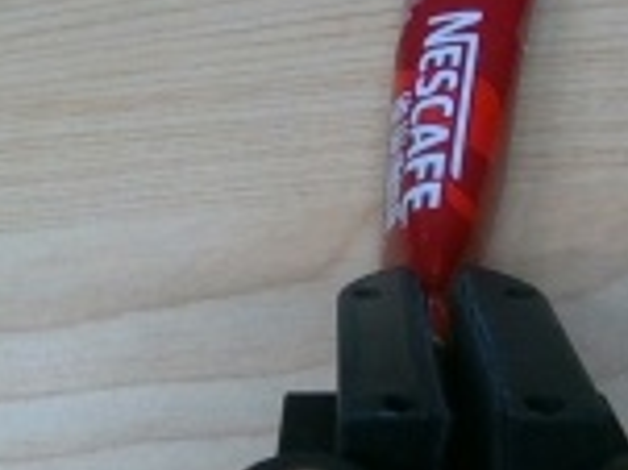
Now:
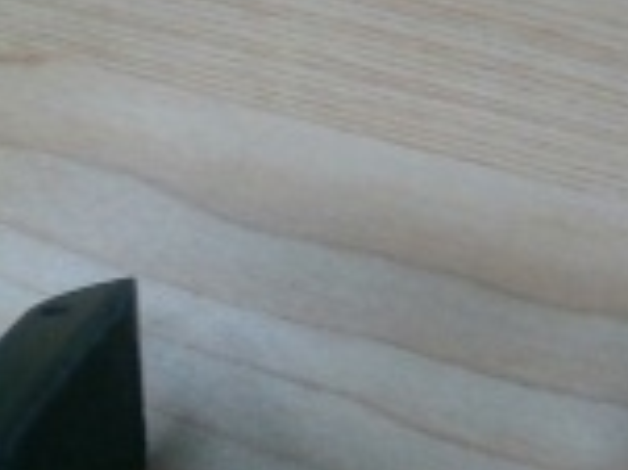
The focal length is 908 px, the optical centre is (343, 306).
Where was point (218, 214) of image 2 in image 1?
out of view
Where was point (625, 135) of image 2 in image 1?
[104, 167]
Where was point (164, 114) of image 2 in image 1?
out of view
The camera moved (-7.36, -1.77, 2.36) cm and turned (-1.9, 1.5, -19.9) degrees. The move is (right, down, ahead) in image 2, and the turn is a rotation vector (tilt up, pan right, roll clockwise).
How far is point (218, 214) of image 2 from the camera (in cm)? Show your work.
Match in image 1: out of view, so can't triangulate
Depth ~ 12.3 cm
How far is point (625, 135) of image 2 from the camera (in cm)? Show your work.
Match in image 1: (104, 167)
Lens distortion: small
Without the rotation = (104, 167) rotated by (1.9, -1.5, 19.9) degrees = (145, 57)
Shift in x = 145 - 625 = -480 px
Pixels from centre = 145 - 343 = -198 px
Depth = (focal length * move right - pixels from centre * move ahead) / shift = (908 * (-7.36) - (-198) * 2.36) / (-480) = (-6682.88 - (-467.28)) / (-480) = -6215.6 / (-480) = 12.9 cm
